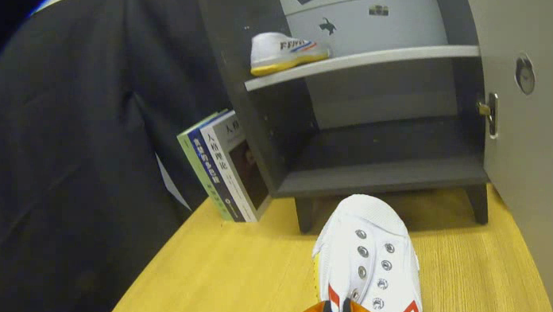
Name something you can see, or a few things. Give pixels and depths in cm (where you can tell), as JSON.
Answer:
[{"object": "dark shoe cabinet", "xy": [239, 64], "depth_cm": 36.3}, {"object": "white canvas shoe", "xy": [374, 262]}]

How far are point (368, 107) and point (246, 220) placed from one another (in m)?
0.380

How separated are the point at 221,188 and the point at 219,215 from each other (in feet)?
0.381

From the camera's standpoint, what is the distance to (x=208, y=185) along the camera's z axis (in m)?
0.527

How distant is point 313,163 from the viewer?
0.433 meters

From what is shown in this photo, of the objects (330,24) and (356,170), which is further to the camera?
(330,24)

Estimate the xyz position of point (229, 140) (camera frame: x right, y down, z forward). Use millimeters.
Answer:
(-91, -36, 495)

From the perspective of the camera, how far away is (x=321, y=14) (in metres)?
0.501

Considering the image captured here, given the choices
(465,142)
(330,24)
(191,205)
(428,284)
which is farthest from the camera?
(191,205)

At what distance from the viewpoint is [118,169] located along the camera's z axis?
775 millimetres

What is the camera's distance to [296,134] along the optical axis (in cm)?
49.7

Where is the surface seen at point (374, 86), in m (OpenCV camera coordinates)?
(0.200, -0.180, 0.521)

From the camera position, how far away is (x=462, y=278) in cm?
22.0

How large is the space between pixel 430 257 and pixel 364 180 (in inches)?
6.00

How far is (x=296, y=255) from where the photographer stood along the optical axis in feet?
1.245

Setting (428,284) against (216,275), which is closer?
(428,284)

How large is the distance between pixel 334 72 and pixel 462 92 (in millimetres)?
276

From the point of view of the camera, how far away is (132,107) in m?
0.859
